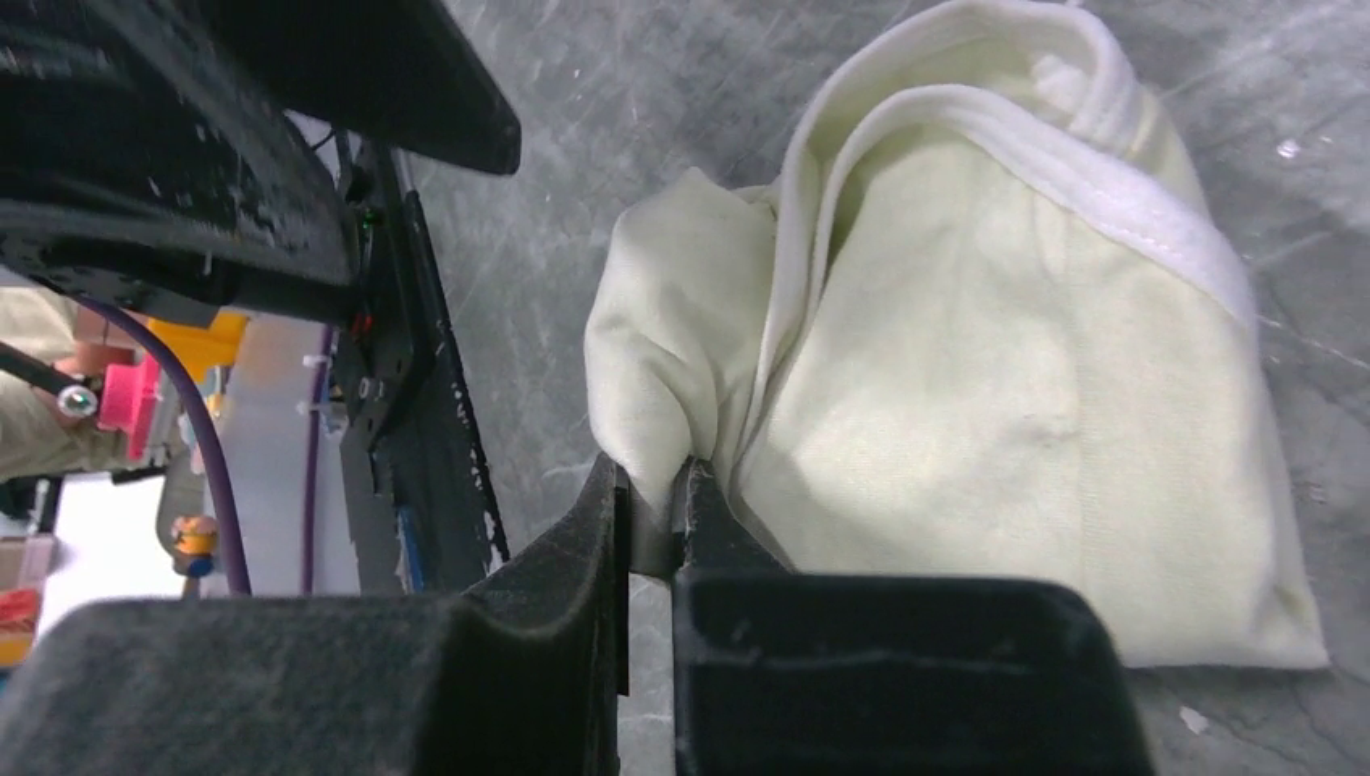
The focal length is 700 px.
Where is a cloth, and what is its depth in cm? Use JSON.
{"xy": [934, 330], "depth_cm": 11.4}
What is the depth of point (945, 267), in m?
0.114
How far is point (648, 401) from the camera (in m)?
0.135
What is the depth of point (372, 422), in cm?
32.9
